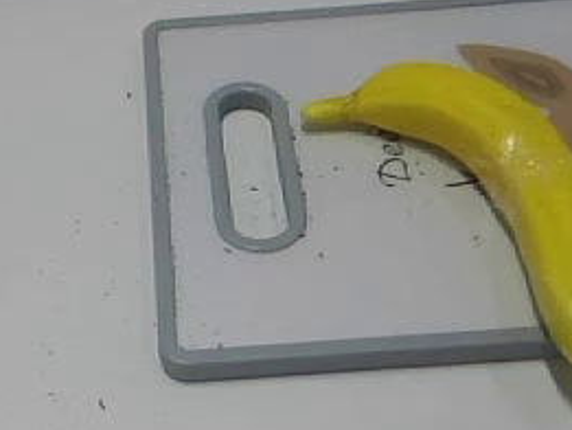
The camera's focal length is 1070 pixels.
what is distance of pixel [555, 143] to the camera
466 mm.
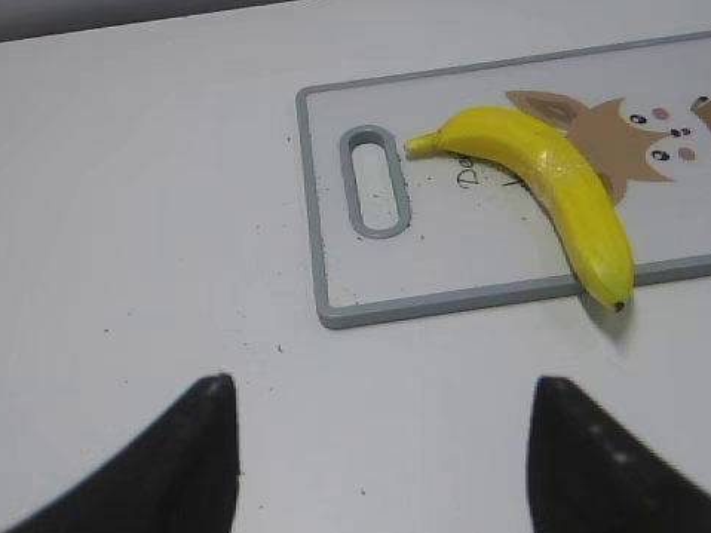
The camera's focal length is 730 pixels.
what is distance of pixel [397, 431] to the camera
384 mm.
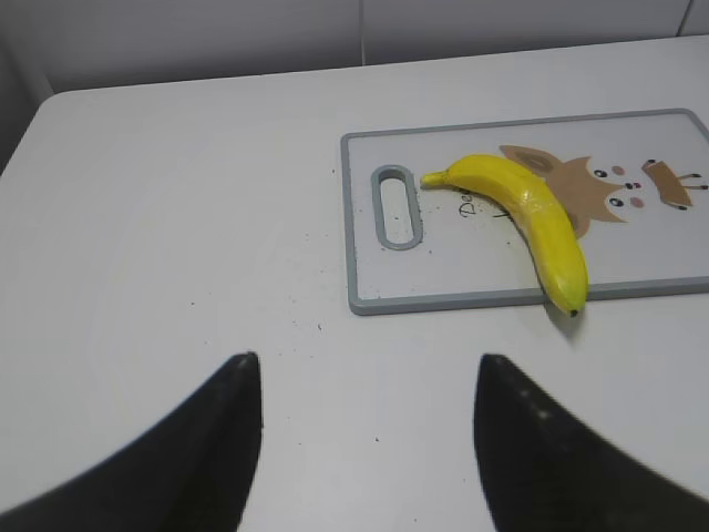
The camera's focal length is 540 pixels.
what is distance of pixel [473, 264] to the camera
449 mm.
